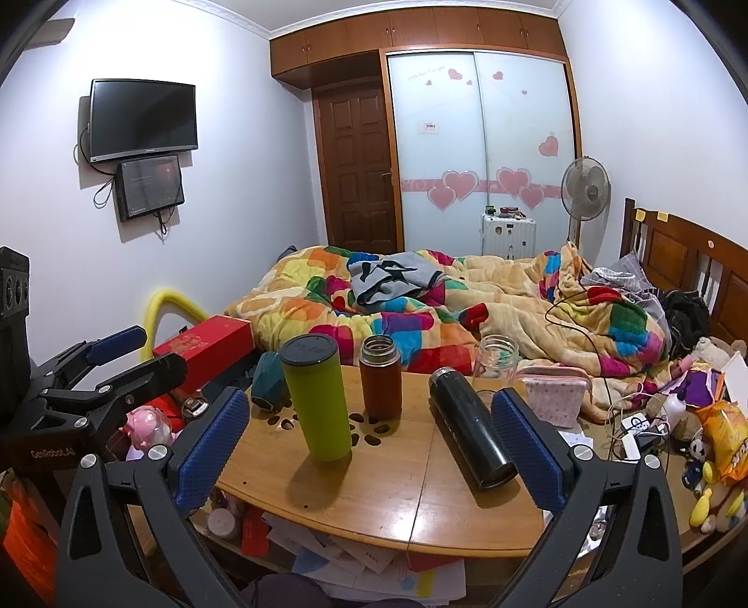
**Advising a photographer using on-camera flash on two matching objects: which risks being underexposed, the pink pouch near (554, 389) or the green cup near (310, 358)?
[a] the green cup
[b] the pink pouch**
[b]

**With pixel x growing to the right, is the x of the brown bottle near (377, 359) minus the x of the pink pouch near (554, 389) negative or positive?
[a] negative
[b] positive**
[a]

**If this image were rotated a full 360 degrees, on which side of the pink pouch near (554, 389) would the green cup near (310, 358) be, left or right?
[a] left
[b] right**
[a]

